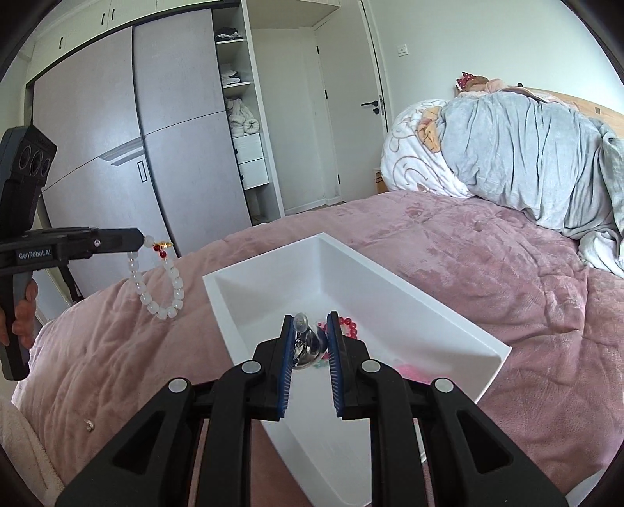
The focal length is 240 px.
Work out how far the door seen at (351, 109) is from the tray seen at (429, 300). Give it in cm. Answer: ~213.3 centimetres
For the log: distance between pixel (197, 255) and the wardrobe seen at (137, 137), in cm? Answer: ~127.6 centimetres
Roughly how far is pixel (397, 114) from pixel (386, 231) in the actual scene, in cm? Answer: ~146.1 centimetres
